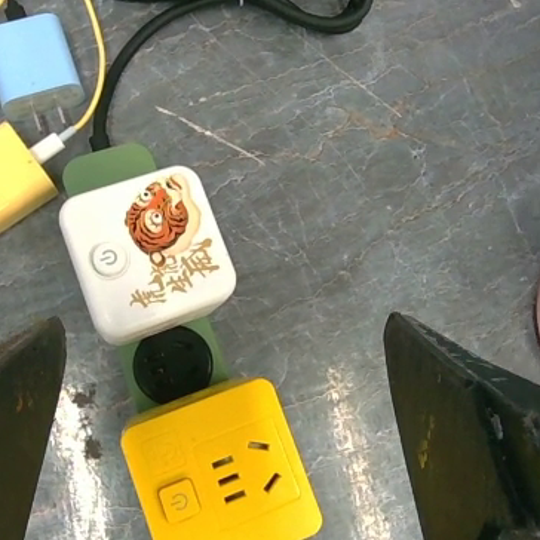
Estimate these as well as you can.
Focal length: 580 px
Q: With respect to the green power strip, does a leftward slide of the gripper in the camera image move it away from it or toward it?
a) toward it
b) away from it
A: a
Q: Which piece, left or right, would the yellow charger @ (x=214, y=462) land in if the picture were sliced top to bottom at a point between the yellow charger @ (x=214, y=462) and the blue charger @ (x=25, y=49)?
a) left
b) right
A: b
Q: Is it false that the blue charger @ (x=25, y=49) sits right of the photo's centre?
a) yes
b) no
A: a
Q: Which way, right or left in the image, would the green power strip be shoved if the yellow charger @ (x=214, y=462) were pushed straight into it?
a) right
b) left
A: b
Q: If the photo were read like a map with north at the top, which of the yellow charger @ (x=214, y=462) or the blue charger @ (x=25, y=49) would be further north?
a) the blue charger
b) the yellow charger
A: a
